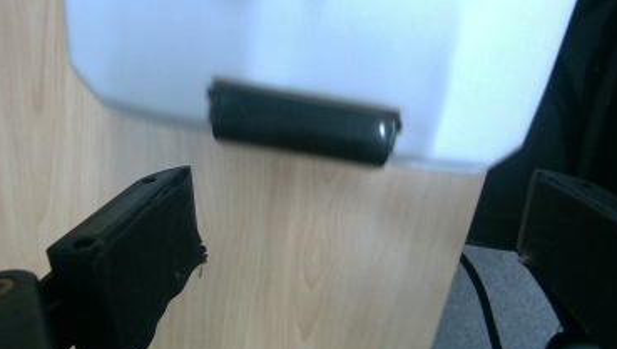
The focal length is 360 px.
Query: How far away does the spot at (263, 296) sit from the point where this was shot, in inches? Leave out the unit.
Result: 12.9
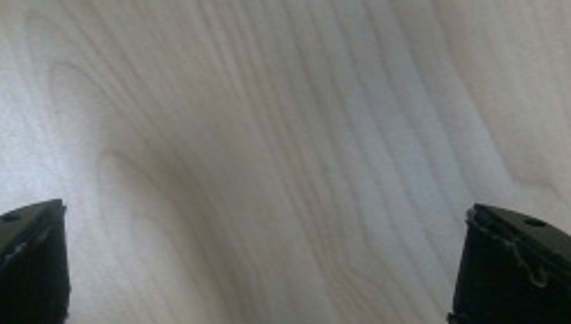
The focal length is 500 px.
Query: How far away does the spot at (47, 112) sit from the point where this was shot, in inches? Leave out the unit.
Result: 5.6
